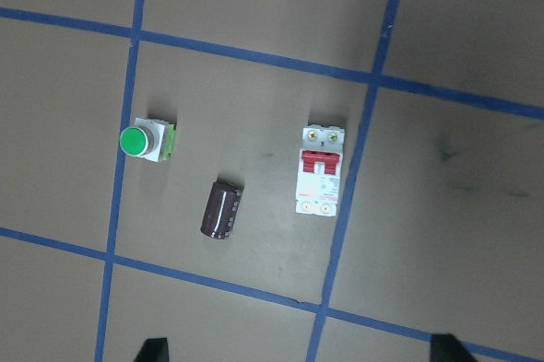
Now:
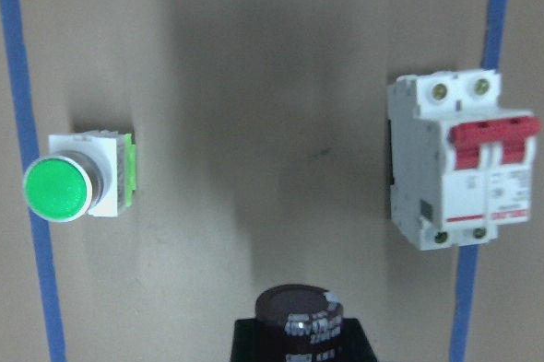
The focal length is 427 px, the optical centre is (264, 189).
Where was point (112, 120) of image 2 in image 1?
[167, 116]
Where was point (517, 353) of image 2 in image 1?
[360, 298]
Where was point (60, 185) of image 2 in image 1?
[135, 140]
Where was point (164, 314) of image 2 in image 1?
[170, 223]
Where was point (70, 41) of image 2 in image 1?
[156, 74]
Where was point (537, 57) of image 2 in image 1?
[390, 129]
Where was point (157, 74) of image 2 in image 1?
[193, 98]
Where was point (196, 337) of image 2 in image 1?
[184, 240]
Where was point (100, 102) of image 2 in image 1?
[164, 106]
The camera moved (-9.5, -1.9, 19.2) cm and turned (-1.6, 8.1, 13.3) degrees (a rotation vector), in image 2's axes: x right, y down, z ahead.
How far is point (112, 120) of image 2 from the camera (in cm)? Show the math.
Match in image 1: (167, 116)
Lens distortion: small
Without the rotation = (167, 116) rotated by (1.6, -8.1, -13.3) degrees = (84, 133)
Parallax in x = 84 - 112 = -28 px
Pixels from centre = 84 - 264 = -180 px
Depth = (focal length * move right - pixels from centre * move ahead) / parallax = (427 * (-9.5) - (-180) * 19.2) / (-28) = (-4056.5 - (-3456)) / (-28) = -600.5 / (-28) = 21.4 cm
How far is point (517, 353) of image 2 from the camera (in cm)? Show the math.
Match in image 1: (360, 298)
Lens distortion: small
Without the rotation = (360, 298) rotated by (1.6, -8.1, -13.3) degrees = (319, 266)
Parallax in x = 319 - 517 = -198 px
Pixels from centre = 319 - 264 = 55 px
Depth = (focal length * move right - pixels from centre * move ahead) / parallax = (427 * (-9.5) - 55 * 19.2) / (-198) = (-4056.5 - 1056) / (-198) = -5112.5 / (-198) = 25.8 cm
